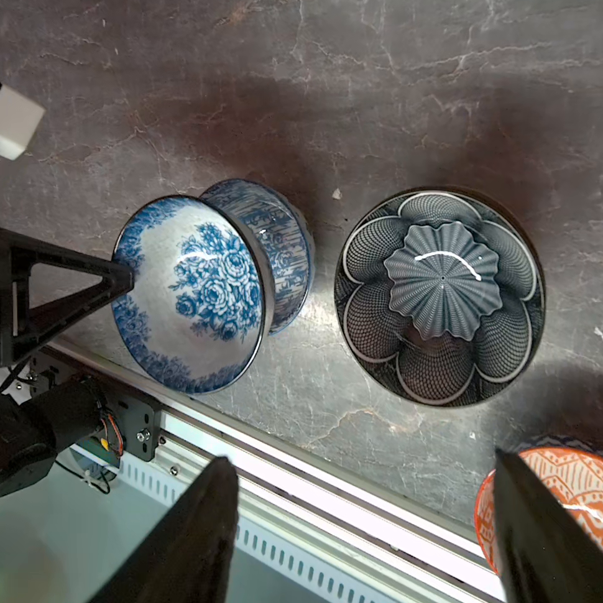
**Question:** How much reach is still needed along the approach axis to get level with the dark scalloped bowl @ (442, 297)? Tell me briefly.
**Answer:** It's 165 millimetres.

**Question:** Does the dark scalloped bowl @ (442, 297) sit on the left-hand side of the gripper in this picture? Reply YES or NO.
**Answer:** NO.

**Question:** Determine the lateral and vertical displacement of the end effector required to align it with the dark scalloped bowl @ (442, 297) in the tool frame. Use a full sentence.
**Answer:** It's 52 millimetres right and 63 millimetres down in the gripper's frame.

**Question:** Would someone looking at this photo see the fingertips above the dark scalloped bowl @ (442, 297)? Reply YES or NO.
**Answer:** NO.

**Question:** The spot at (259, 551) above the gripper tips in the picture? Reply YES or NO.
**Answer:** NO.

